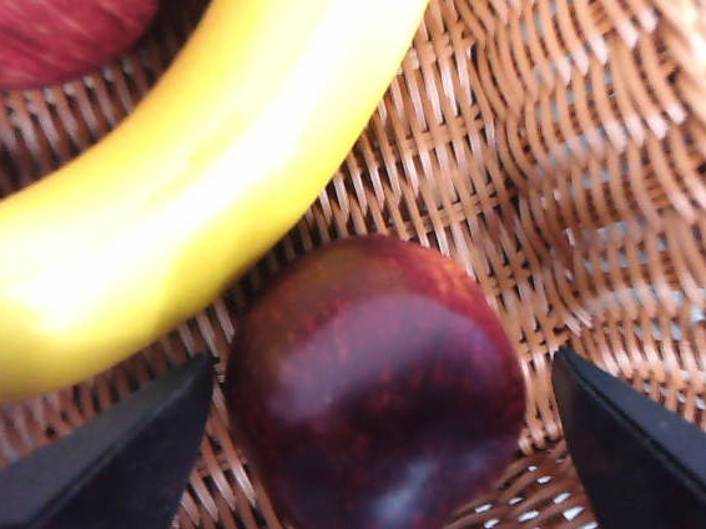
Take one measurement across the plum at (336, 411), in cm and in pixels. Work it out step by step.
Real size ≈ 5.4 cm
Edges: (249, 462), (499, 318)
Apparent size = √((499 - 249)² + (462 - 318)²) = 289 px
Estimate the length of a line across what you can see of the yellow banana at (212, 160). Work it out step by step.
Real size ≈ 4.1 cm
Edges: (145, 96), (286, 231)
Apparent size = √((286 - 145)² + (231 - 96)²) = 195 px
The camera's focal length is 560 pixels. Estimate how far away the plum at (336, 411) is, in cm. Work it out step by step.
Depth = focal length × real size / apparent size = 560 × 5.4 / 289 = 10.5 cm
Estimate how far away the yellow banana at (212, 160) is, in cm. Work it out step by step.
Depth = focal length × real size / apparent size = 560 × 4.1 / 195 = 11.8 cm
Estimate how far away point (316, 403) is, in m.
0.10
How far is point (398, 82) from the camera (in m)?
0.16
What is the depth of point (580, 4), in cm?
13.0
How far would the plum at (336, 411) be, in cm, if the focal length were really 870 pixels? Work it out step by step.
Depth = focal length × real size / apparent size = 870 × 5.4 / 289 = 16.3 cm
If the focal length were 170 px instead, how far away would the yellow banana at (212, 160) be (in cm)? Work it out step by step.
Depth = focal length × real size / apparent size = 170 × 4.1 / 195 = 3.6 cm
